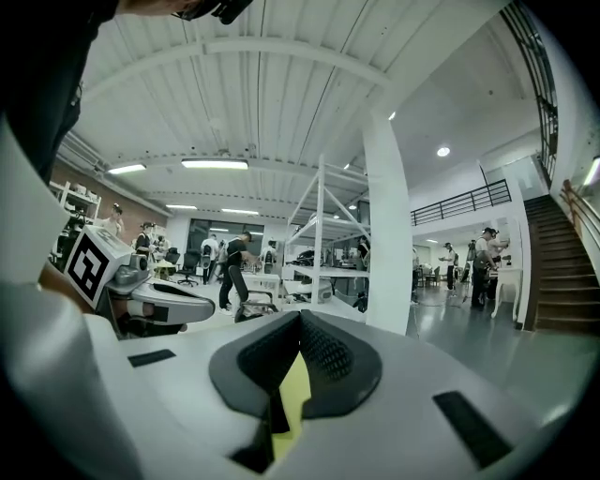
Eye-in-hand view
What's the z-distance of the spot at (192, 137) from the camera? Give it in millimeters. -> 1687 millimeters
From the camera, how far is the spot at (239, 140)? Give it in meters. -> 1.899 meters
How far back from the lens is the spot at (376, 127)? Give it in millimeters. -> 1030 millimeters
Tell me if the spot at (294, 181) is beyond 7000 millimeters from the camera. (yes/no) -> No
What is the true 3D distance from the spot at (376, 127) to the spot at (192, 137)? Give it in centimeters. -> 265.6 centimeters
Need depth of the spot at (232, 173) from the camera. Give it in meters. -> 2.869 meters
